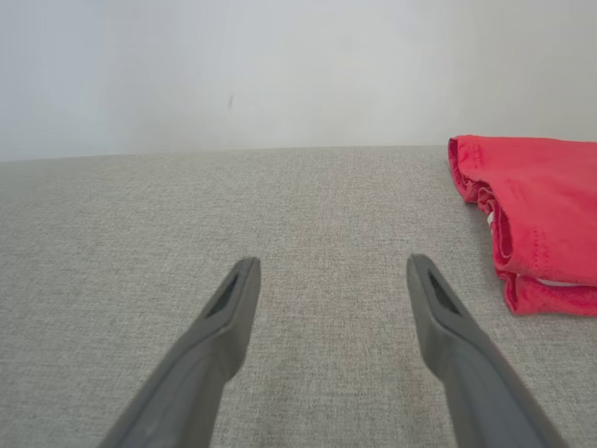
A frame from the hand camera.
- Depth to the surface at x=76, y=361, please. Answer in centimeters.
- ~16.7 cm
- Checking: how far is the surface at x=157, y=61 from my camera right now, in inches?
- ~19.0 in
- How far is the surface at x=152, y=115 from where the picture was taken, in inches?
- ~20.6 in
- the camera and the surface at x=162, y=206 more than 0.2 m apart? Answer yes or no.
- yes
